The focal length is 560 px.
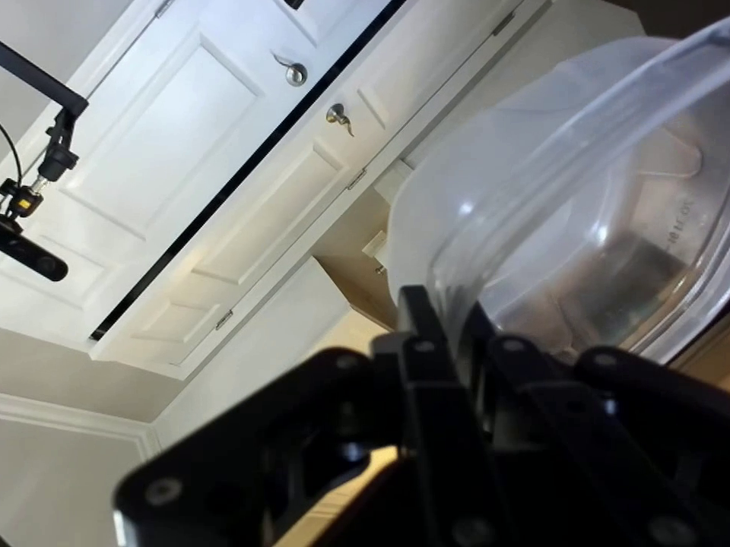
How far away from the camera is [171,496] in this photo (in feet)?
0.271

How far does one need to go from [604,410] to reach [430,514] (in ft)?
0.141

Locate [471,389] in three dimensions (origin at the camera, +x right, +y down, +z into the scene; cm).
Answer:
(2.6, 2.9, 13.9)

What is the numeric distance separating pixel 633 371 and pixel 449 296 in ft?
0.161

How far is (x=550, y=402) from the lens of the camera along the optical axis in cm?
10.0

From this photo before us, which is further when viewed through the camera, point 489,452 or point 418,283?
point 418,283

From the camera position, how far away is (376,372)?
4.95 inches

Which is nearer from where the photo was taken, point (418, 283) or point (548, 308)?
point (418, 283)

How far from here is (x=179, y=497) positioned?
0.082 meters

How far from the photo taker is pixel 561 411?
9.8 cm

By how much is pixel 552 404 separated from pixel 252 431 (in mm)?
53

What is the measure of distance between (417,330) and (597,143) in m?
0.063

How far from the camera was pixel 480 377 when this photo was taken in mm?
135

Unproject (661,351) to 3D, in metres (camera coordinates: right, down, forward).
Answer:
(0.114, 0.030, 0.221)

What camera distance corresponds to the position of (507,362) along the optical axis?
0.123 metres

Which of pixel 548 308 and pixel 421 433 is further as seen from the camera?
pixel 548 308

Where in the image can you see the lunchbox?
[580,197]

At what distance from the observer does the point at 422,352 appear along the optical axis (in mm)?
126
